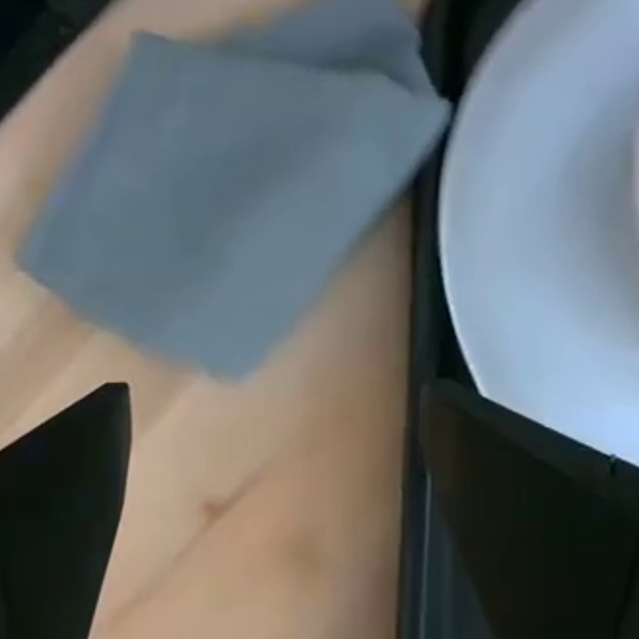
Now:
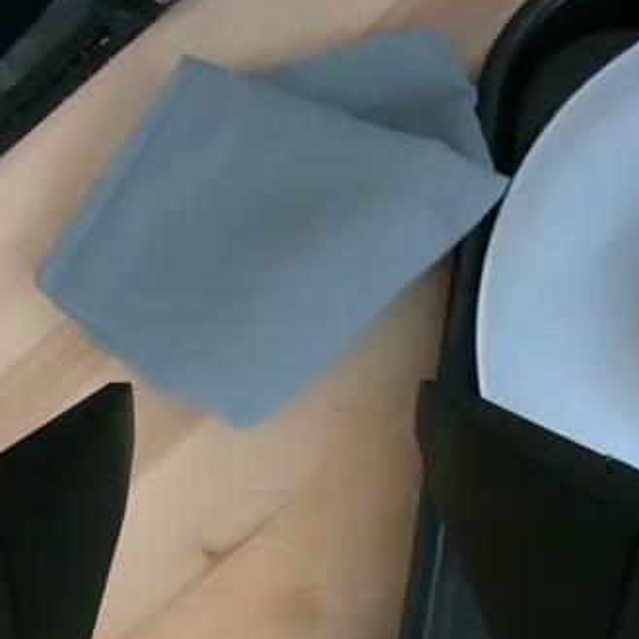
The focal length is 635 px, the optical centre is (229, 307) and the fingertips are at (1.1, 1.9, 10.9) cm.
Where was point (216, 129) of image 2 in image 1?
[173, 97]
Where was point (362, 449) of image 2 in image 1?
[346, 392]
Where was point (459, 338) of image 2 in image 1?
[428, 291]
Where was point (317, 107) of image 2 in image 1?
[267, 64]
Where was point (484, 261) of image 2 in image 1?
[440, 204]
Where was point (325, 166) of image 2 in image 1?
[277, 114]
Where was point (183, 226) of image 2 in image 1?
[150, 191]
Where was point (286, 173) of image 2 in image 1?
[242, 128]
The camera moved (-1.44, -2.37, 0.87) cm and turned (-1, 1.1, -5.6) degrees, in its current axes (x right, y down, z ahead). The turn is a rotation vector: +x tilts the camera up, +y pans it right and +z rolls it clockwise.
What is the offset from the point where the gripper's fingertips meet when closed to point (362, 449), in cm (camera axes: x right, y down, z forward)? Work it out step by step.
In image 1: (346, 392)
Lens distortion: small
Without the rotation = (346, 392) rotated by (1, -1.1, 5.6) degrees = (325, 391)
Shift in y = 391 - 449 = -58 px
Pixels from centre = 391 - 307 = 84 px
Depth = (focal length * move down - pixels from centre * move ahead) / shift = (635 * (-2.37) - 84 * 0.87) / (-58) = (-1504.95 - 73.08) / (-58) = -1578.03 / (-58) = 27.2 cm
Right of the camera = (x - centre x) * depth / focal length = (362 - 229) * 27.2 / 635 = 5.7 cm
Down from the camera = (y - centre y) * depth / focal length = (449 - 307) * 27.2 / 635 = 6.1 cm
From the fingertips = (right, down, depth) - fingertips = (5.7, 6.1, 27.2) - (1.1, 1.9, 10.9) = (4.6, 4.2, 16.3) cm
Would the fingertips close on that exact spot? no
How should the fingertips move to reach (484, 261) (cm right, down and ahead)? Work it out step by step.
In image 1: (440, 204)
Lens distortion: small
Without the rotation = (440, 204) rotated by (1, -1.1, 5.6) degrees = (437, 214)
Shift in x = 437 - 484 = -47 px
Pixels from centre = 437 - 229 = 208 px
Depth = (focal length * move right - pixels from centre * move ahead) / shift = (635 * (-1.44) - 208 * 0.87) / (-47) = (-914.4 - 180.96) / (-47) = -1095.36 / (-47) = 23.3 cm
Right of the camera = (x - centre x) * depth / focal length = (484 - 229) * 23.3 / 635 = 9.4 cm
Down from the camera = (y - centre y) * depth / focal length = (261 - 307) * 23.3 / 635 = -1.7 cm
From the fingertips = (right, down, depth) - fingertips = (9.4, -1.7, 23.3) - (1.1, 1.9, 10.9) = (8.3, -3.6, 12.4) cm
Would the fingertips close on that exact spot? no
